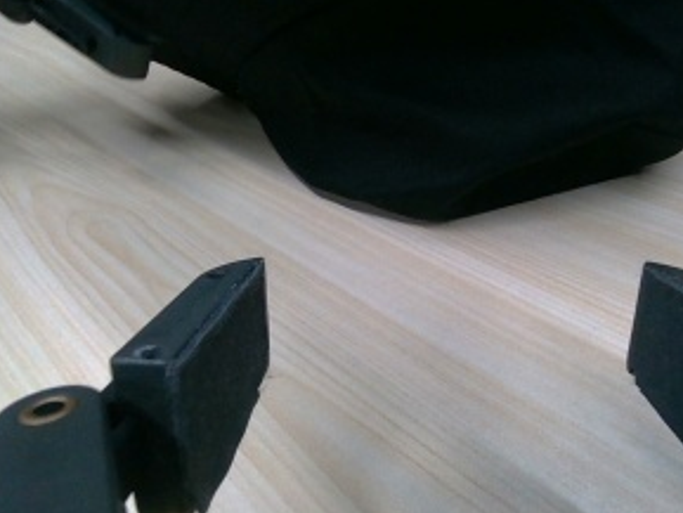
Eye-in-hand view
Going by depth from the camera, is the spot at pixel column 504, row 173 the nearer one relative to the spot at pixel column 128, row 60? Answer yes or no.
Yes
Is the spot at pixel column 64, row 351 less than 10 centimetres from the camera? Answer yes or no.
No
What depth does the camera see the spot at pixel column 176, row 360 at? (in cm) No need to be exact. Leave out the unit.
7
